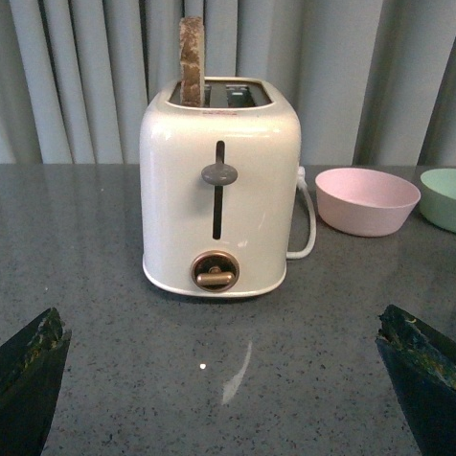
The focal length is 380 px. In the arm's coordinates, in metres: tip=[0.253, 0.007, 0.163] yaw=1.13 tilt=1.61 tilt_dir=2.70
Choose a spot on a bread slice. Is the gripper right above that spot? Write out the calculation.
Bread slice: pixel (191, 49)
Spot straight below the gripper: below the image
Offset right in the image ≈ 0.000 m
Offset up in the image ≈ 0.273 m
Image right, in the arm's axes = (cos(yaw), sin(yaw)) = (cos(1.13), sin(1.13)) = (0.427, 0.904)
Image up, in the arm's axes = (-sin(yaw), cos(yaw)) = (-0.904, 0.427)
Move = offset right · image right + offset up · image up = 0.000 · (0.427, 0.904) + 0.273 · (-0.904, 0.427) = (-0.247, 0.117) m
New position = tip + move = (0.253, 0.007) + (-0.247, 0.117) = (0.006, 0.124) m
Distance to move = √((-0.247)² + 0.117²) = 0.273 m
Lined up (within 0.02 m)? 0.273 ≥ 0.02, so no
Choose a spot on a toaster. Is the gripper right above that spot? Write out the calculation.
Toaster: pixel (219, 188)
Spot straight below the gripper: below the image
Offset right in the image ≈ 0.021 m
Offset up in the image ≈ 0.176 m
Image right, in the arm's axes = (cos(yaw), sin(yaw)) = (cos(1.13), sin(1.13)) = (0.427, 0.904)
Image up, in the arm's axes = (-sin(yaw), cos(yaw)) = (-0.904, 0.427)
Move = offset right · image right + offset up · image up = 0.021 · (0.427, 0.904) + 0.176 · (-0.904, 0.427) = (-0.150, 0.094) m
New position = tip + move = (0.253, 0.007) + (-0.150, 0.094) = (0.103, 0.101) m
Distance to move = √((-0.150)² + 0.094²) = 0.177 m
Lined up (within 0.02 m)? 0.177 ≥ 0.02, so no
